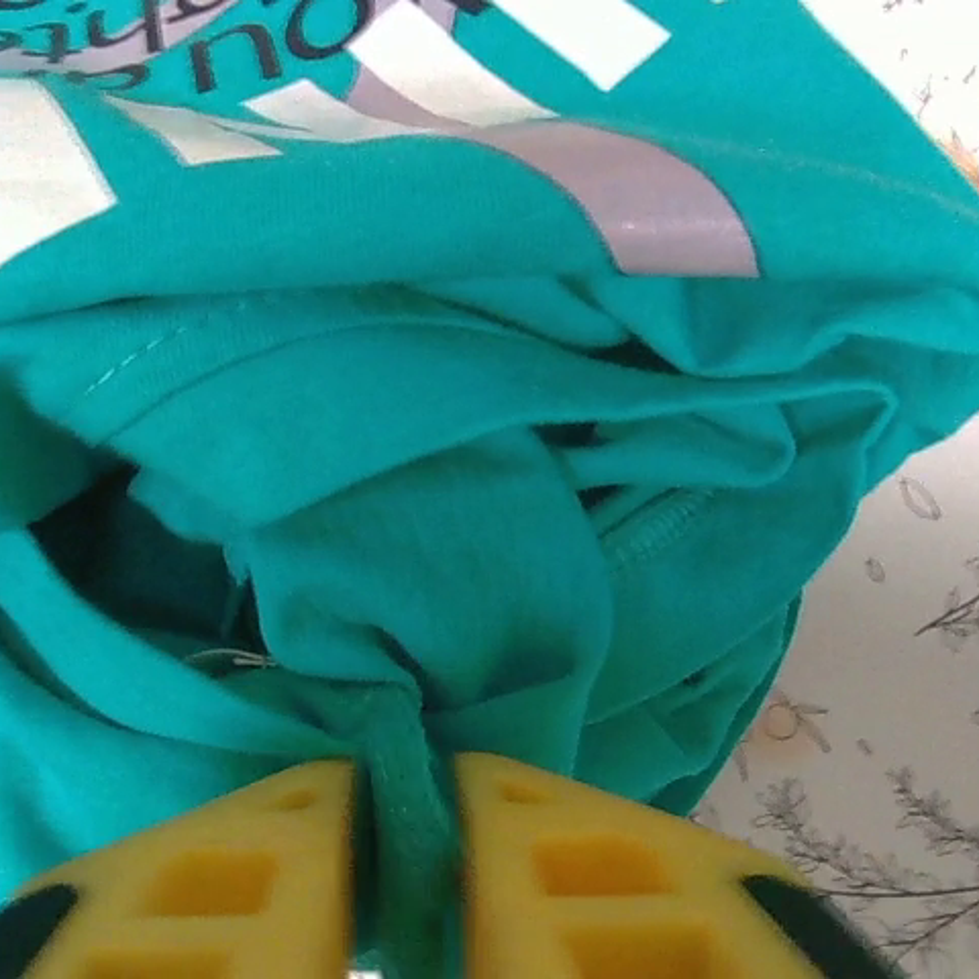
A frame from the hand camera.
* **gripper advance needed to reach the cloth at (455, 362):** 17 millimetres
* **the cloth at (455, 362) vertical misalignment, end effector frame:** up by 47 millimetres
